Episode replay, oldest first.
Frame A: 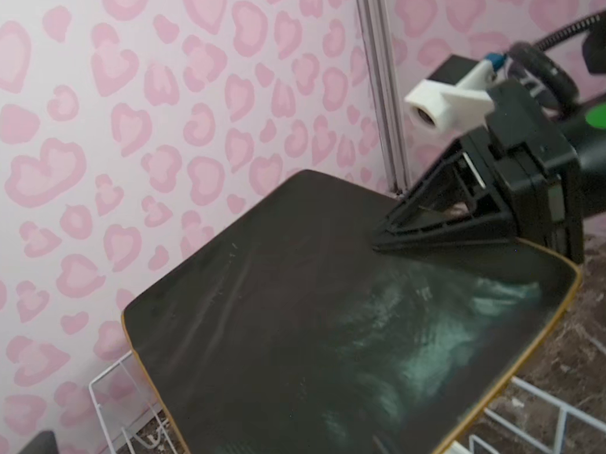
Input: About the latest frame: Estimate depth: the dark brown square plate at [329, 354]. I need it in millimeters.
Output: 226 mm
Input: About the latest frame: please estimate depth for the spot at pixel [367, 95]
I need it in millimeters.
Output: 808 mm
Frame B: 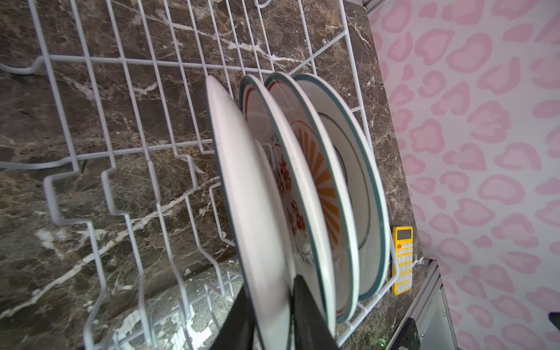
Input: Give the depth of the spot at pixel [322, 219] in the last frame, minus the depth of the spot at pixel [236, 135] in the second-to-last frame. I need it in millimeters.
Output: -534 mm
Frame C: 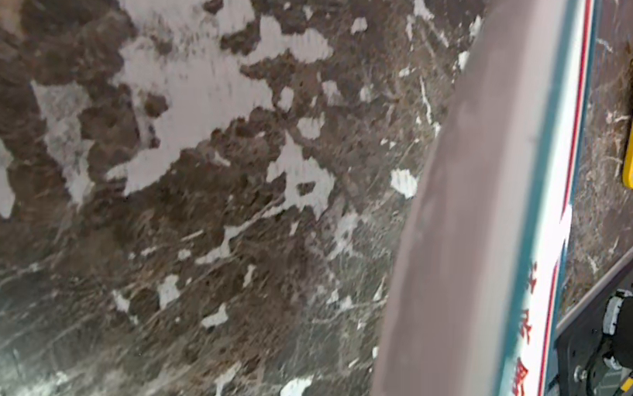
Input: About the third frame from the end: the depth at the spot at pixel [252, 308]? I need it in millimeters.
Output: 258 mm
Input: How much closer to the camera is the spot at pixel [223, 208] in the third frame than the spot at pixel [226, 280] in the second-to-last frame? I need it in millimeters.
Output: 32 mm
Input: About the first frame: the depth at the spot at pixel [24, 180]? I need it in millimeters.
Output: 410 mm
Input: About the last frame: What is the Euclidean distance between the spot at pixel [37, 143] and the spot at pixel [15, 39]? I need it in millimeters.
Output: 29 mm
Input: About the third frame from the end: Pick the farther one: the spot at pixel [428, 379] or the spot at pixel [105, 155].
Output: the spot at pixel [105, 155]
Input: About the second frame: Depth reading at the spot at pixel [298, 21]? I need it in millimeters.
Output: 357 mm
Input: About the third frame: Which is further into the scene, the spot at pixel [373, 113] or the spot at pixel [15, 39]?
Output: the spot at pixel [373, 113]
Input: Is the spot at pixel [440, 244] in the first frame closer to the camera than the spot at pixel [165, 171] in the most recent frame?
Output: no
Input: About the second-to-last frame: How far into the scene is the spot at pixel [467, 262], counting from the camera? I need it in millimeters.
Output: 547 mm
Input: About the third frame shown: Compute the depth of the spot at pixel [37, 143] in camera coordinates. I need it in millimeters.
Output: 167 mm
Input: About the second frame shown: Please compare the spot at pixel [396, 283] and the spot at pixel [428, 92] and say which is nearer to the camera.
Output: the spot at pixel [396, 283]
